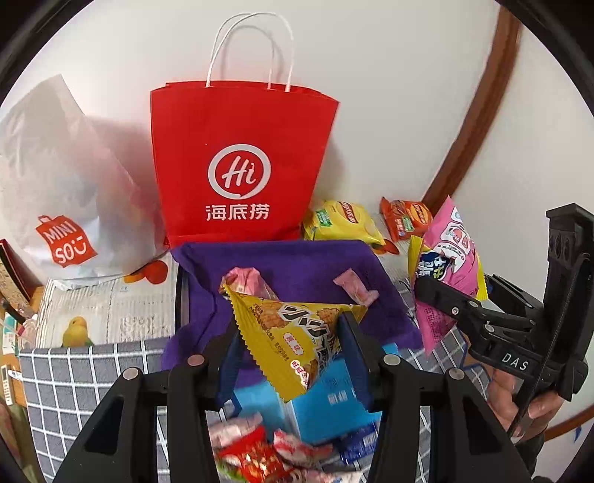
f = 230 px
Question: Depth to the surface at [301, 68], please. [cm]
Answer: 27.1

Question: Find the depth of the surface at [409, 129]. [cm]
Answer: 41.4

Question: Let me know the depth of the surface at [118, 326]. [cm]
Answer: 24.8

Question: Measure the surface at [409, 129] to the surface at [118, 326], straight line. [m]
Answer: 0.674

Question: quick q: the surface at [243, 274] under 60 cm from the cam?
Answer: Yes

